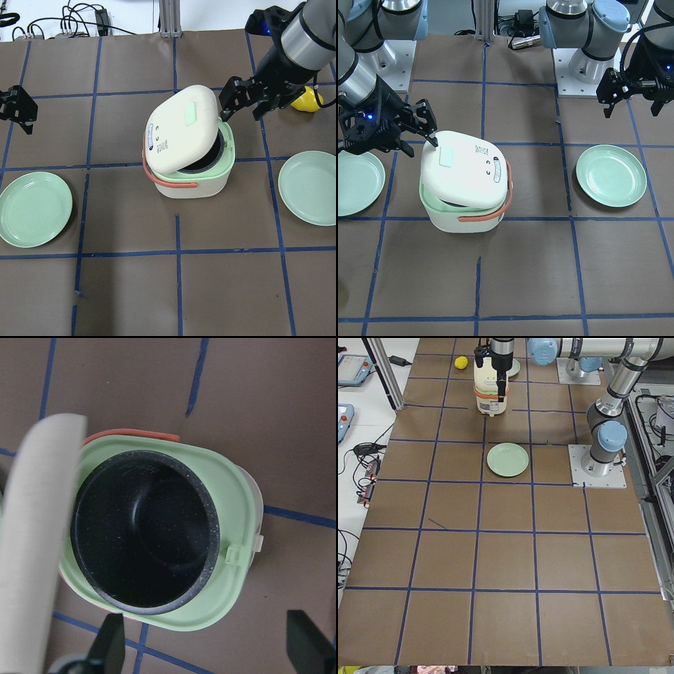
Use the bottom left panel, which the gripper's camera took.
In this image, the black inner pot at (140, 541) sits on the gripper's left.
